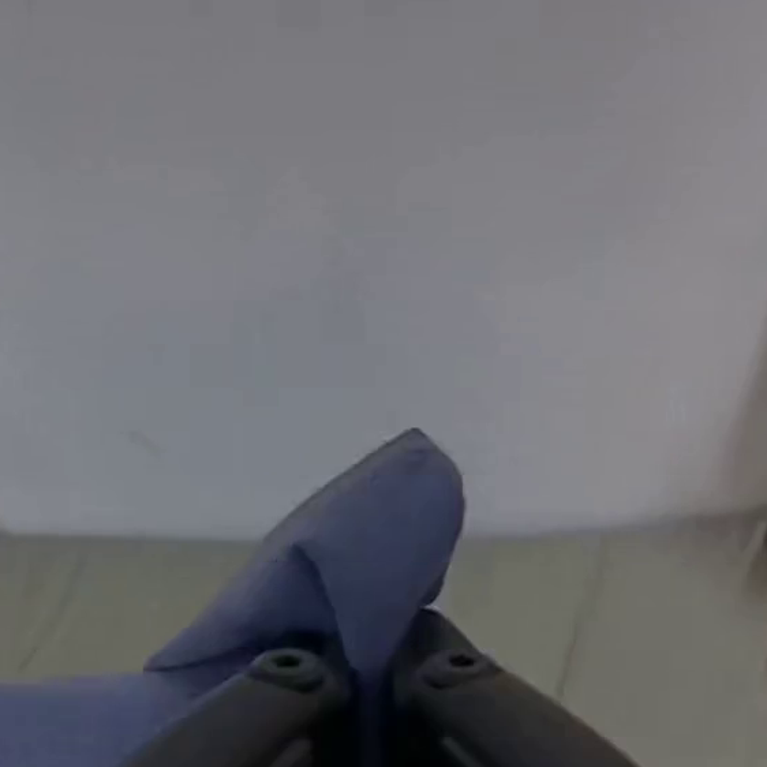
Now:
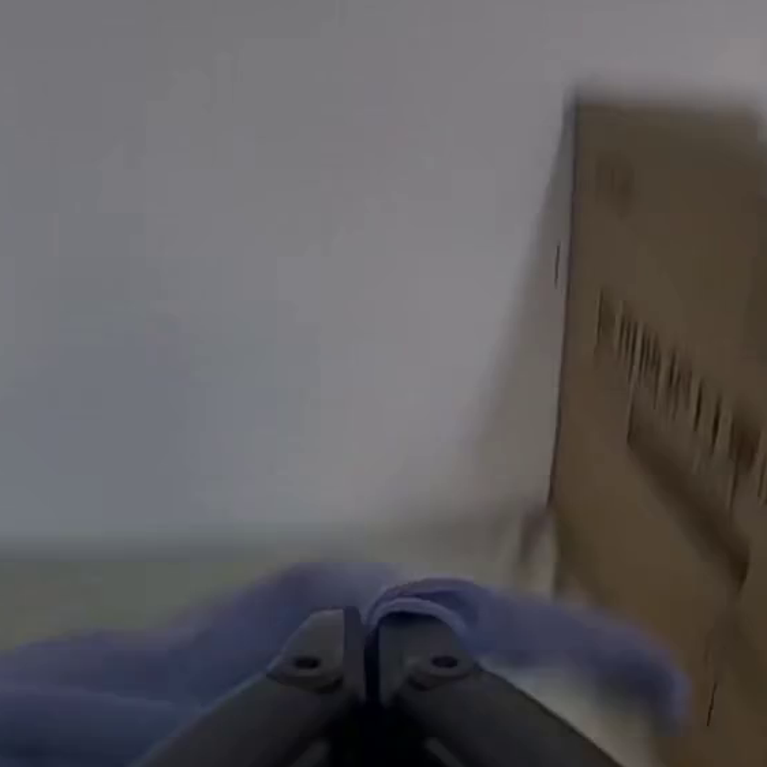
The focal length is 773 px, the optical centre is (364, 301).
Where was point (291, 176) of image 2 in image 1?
[579, 242]
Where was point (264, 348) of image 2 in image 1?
[558, 379]
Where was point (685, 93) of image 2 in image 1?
out of view
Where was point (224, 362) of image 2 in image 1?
[525, 390]
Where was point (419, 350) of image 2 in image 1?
[684, 377]
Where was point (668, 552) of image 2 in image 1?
out of view
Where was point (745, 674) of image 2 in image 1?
out of view
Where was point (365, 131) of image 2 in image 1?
[638, 203]
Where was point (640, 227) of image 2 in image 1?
out of view
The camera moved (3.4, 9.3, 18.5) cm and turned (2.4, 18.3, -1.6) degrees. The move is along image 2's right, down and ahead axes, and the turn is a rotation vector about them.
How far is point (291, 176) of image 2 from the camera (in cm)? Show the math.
In image 1: (579, 242)
Lens distortion: small
Without the rotation = (579, 242) rotated by (-2.4, -18.3, 1.6) degrees = (328, 279)
Disparity in y = 279 - 176 = 103 px
Pixels from centre = 279 - 301 = -22 px
Depth = (focal length * move down - pixels from centre * move ahead) / disparity = (773 * 9.3 - (-22) * 18.5) / 103 = (7188.9 - (-407)) / 103 = 7595.9 / 103 = 73.7 cm
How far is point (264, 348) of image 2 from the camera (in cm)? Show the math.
In image 1: (558, 379)
Lens distortion: small
Without the rotation = (558, 379) rotated by (-2.4, -18.3, 1.6) degrees = (305, 411)
Disparity in y = 411 - 348 = 63 px
Pixels from centre = 411 - 301 = 110 px
Depth = (focal length * move down - pixels from centre * move ahead) / disparity = (773 * 9.3 - 110 * 18.5) / 63 = (7188.9 - 2035) / 63 = 5153.9 / 63 = 81.8 cm
